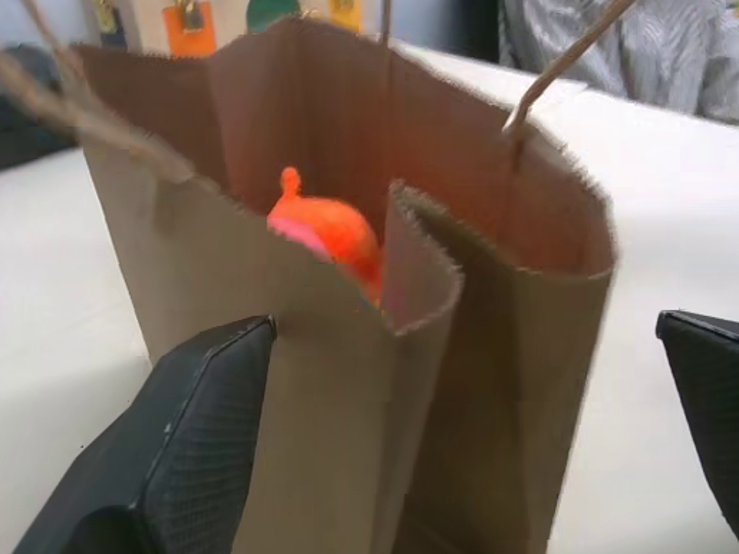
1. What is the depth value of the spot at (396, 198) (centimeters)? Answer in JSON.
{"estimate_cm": 10.9}
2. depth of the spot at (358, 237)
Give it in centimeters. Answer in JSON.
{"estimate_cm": 21.2}
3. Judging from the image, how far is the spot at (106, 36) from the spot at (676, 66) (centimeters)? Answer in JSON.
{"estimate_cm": 87.7}
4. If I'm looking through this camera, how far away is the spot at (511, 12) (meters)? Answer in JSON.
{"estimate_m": 0.955}
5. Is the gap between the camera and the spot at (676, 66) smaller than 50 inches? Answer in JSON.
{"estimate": true}
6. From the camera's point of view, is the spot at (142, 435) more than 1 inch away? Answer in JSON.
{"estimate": true}
